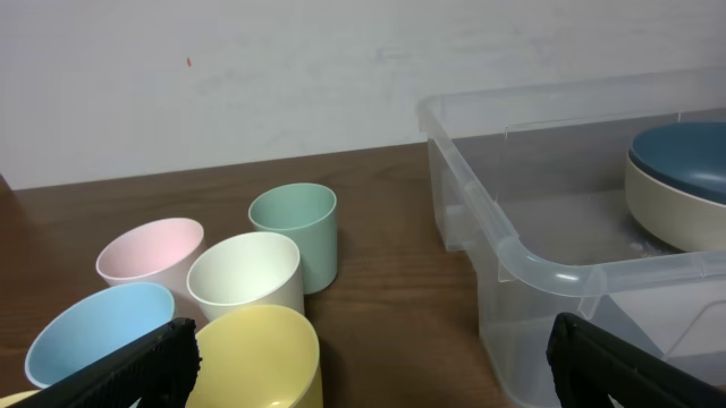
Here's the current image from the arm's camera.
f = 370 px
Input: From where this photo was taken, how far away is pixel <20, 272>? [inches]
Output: 16.1
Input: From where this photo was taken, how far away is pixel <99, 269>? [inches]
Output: 10.5
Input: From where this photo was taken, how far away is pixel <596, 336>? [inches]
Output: 3.1
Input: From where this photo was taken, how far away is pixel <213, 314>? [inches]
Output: 9.0
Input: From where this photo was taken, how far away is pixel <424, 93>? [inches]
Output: 22.1
